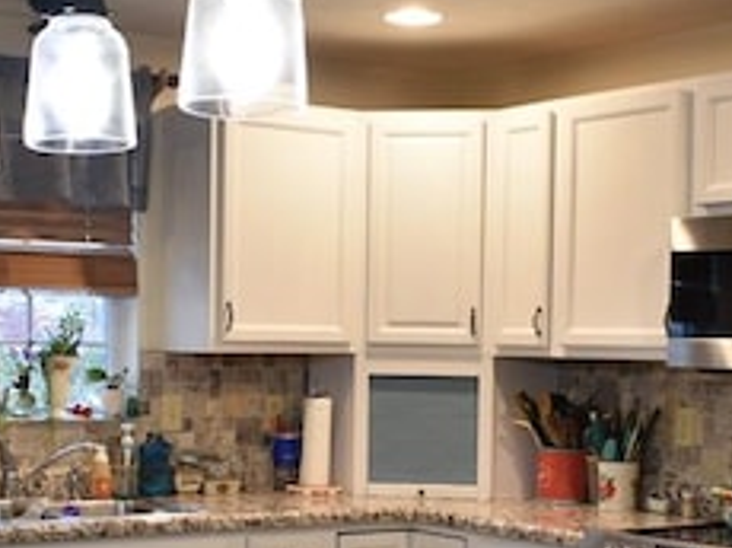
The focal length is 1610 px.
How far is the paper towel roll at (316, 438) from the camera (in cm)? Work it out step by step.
Endpoints: (317, 396), (315, 492)
True span ≈ 31.1 cm
Span in pixels = √((317 - 315)² + (492 - 396)²) = 96 px
Distance from the camera = focal length · true span / span in pixels = 1610 · 31.1 / 96 = 521.6 cm
